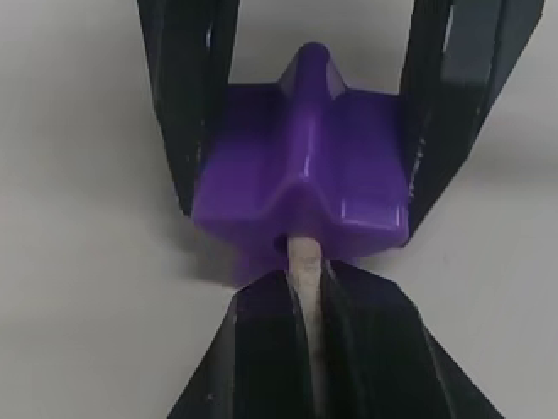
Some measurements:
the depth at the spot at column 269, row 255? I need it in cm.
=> ~10.4 cm.
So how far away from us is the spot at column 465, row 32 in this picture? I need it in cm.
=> ~9.5 cm.
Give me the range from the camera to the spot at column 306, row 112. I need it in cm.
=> ~10.0 cm.
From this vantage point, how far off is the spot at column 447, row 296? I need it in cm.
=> ~11.5 cm.
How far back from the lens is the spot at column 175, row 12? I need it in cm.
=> ~9.5 cm.
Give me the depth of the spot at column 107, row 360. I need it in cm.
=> ~10.3 cm.
